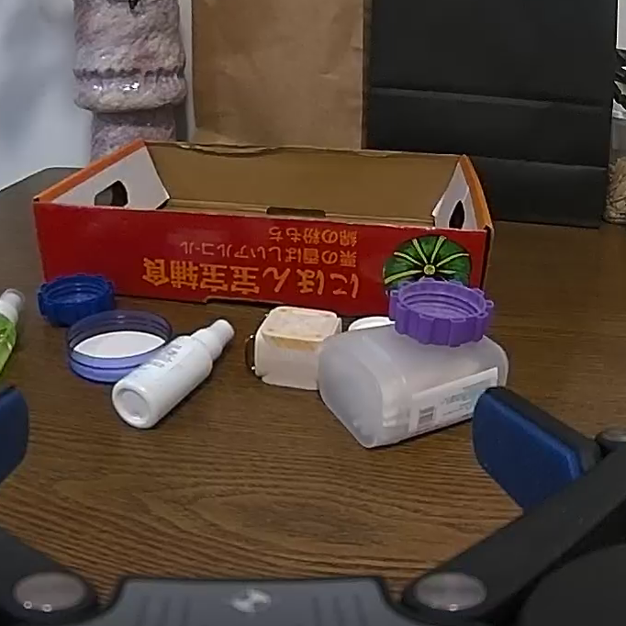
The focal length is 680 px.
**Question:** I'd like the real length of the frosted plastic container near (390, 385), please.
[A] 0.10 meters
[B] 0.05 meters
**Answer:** A

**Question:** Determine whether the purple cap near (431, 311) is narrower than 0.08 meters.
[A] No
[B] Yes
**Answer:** B

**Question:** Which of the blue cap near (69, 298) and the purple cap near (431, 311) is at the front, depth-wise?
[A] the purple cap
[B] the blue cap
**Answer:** A

